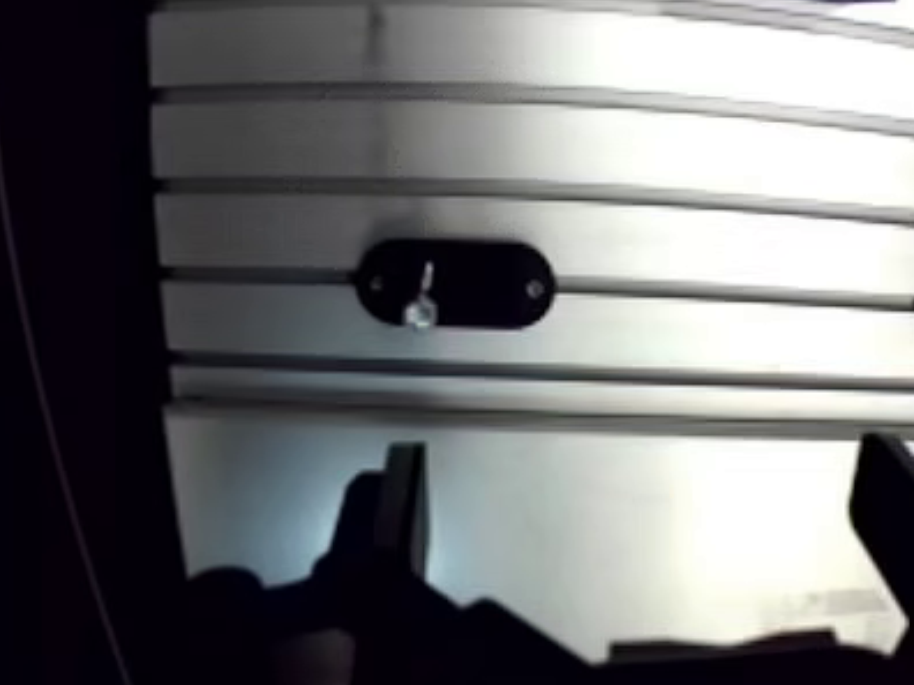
<question>The black oval holder located at (458, 287): how long?</question>
<answer>10.6 cm</answer>
<question>Would you mind estimating how wide the black oval holder located at (458, 287) is?</question>
<answer>4.4 cm</answer>
